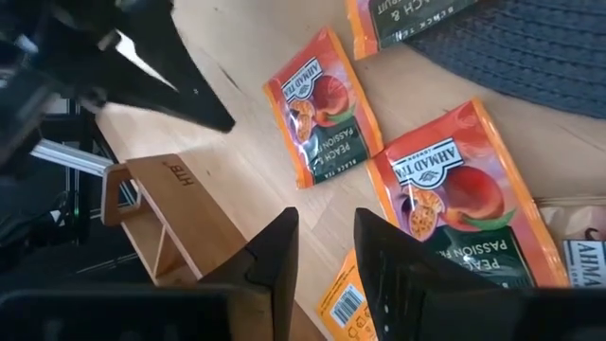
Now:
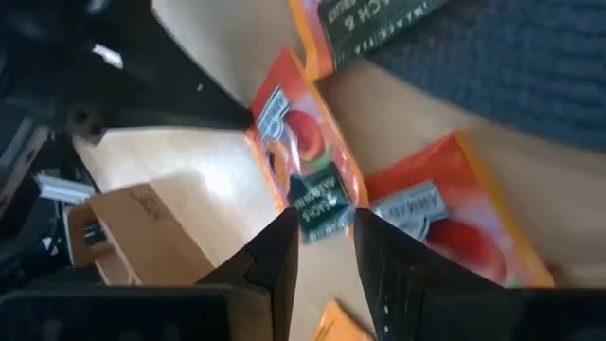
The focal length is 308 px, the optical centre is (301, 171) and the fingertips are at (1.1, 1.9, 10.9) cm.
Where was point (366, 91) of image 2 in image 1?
[402, 69]
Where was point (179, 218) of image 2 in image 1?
[205, 184]
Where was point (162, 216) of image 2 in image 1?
[191, 182]
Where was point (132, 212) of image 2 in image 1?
[165, 177]
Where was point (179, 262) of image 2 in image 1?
[207, 224]
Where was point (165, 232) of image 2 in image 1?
[194, 196]
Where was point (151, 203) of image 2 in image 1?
[180, 170]
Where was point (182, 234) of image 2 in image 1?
[208, 199]
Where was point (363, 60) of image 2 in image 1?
[402, 44]
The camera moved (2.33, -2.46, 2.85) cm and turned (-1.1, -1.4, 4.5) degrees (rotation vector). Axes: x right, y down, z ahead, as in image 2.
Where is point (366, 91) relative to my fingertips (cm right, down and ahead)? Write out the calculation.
Same point in image 1: (402, 69)
Lens distortion: small
With the camera's turn undone = (402, 69) rotated by (1.1, 1.4, -4.5) degrees = (402, 53)
Parallax in y = 53 - 91 = -38 px
Pixels from centre = 53 - 171 = -118 px
Depth = (focal length × move down - pixels from centre × move ahead) / parallax = (308 × (-2.46) - (-118) × 2.85) / (-38) = (-757.68 - (-336.3)) / (-38) = -421.38 / (-38) = 11.1 cm
Right of the camera = (x - centre x) × depth / focal length = (366 - 301) × 11.1 / 308 = 2.3 cm
Down from the camera = (y - centre y) × depth / focal length = (91 - 171) × 11.1 / 308 = -2.9 cm
From the fingertips = (right, down, depth) - fingertips = (2.3, -2.9, 11.1) - (1.1, 1.9, 10.9) = (1.2, -4.8, 0.2) cm
Between the fingers? no
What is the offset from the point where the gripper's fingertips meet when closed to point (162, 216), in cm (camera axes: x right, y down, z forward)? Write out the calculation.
Same point in image 1: (191, 182)
Lens distortion: small
With the camera's turn undone = (191, 182) rotated by (1.1, 1.4, -4.5) degrees = (200, 184)
Parallax in x = 200 - 162 = 38 px
Pixels from centre = 200 - 301 = -101 px
Depth = (focal length × move right - pixels from centre × move ahead) / parallax = (308 × 2.33 - (-101) × 2.85) / 38 = (717.64 - (-287.85)) / 38 = 1005.49 / 38 = 26.5 cm
Right of the camera = (x - centre x) × depth / focal length = (162 - 301) × 26.5 / 308 = -12.0 cm
Down from the camera = (y - centre y) × depth / focal length = (216 - 171) × 26.5 / 308 = 3.9 cm
From the fingertips = (right, down, depth) - fingertips = (-12.0, 3.9, 26.5) - (1.1, 1.9, 10.9) = (-13.1, 2.0, 15.6) cm
Between the fingers? no
